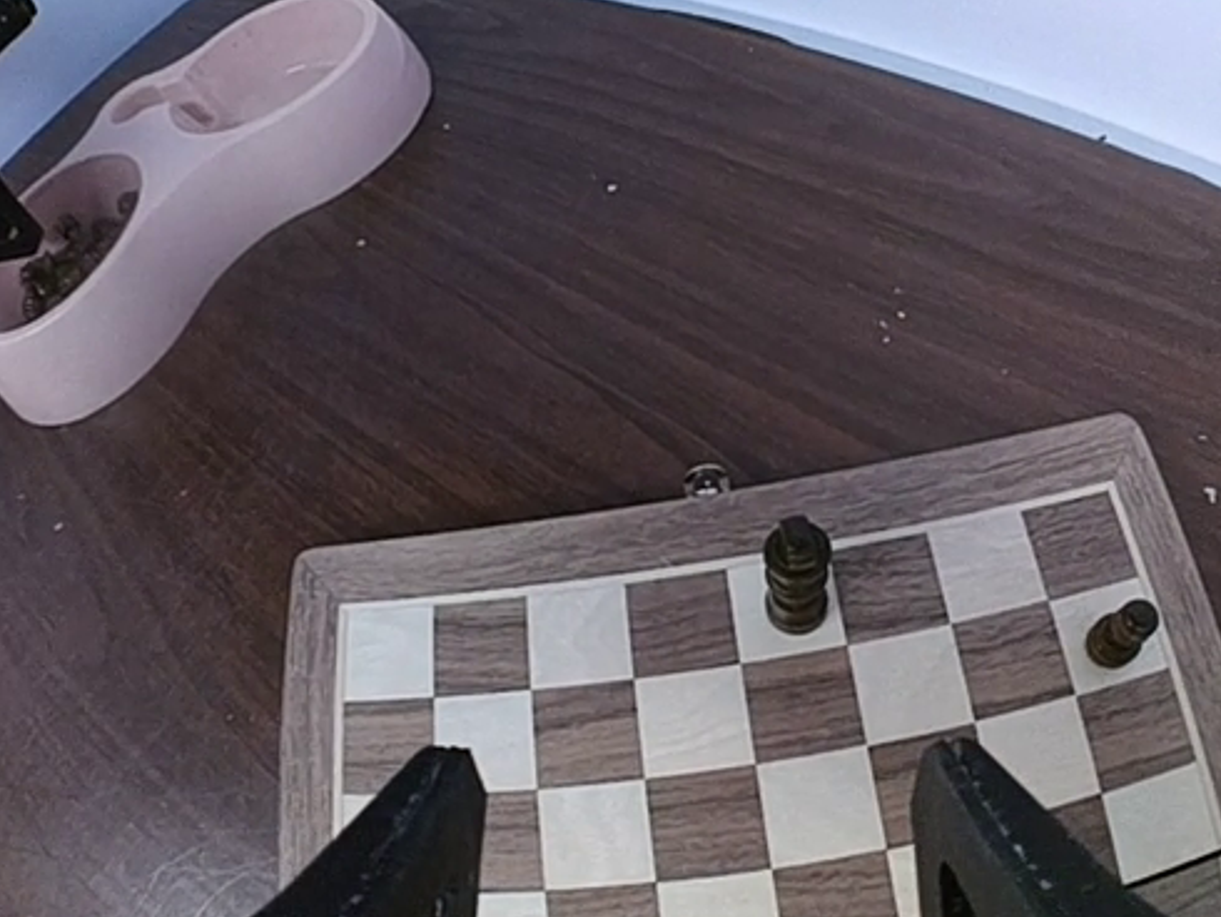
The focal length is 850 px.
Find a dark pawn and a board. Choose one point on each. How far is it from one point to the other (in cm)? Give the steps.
Dark pawn: pixel (798, 551), depth ≈ 19.5 cm
Board: pixel (698, 771), depth ≈ 21.0 cm
Gap in the image plane ≈ 7.1 cm
Depth gap = 21.0 - 19.5 = 1.5 cm
Total distance = √(gap in the image plane² + depth gap²) = √(7.1² + 1.5²) = 7.3 cm
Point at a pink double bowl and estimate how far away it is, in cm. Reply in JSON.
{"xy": [337, 103], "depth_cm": 38.6}
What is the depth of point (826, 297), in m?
0.330
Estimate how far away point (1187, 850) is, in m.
0.173
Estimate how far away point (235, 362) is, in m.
0.349
